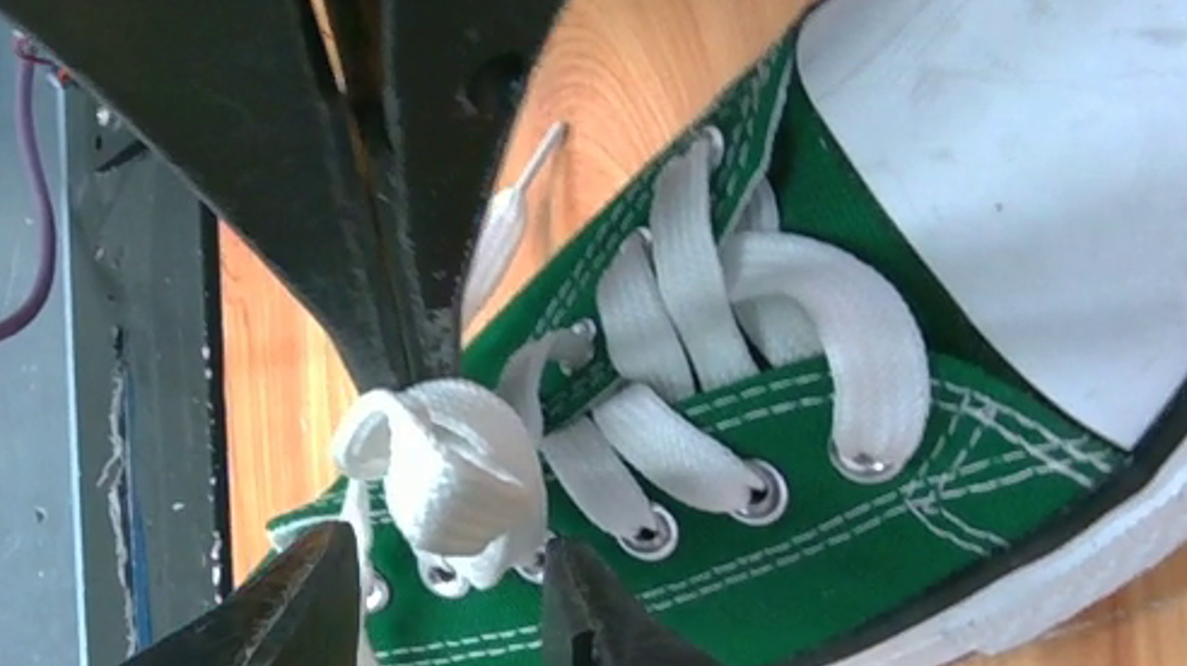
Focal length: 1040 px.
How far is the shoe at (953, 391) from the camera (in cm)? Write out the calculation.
Real size ≈ 8.3 cm
Opposite edges: (710, 111), (1118, 582)
Size in the image = √((1118 − 710)² + (582 − 111)²) = 623 px
Depth = focal length × real size ÷ size in the image = 1040 × 8.3 ÷ 623 = 13.9 cm
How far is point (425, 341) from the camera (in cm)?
14.2
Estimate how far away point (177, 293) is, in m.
0.378
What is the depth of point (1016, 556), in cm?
13.3
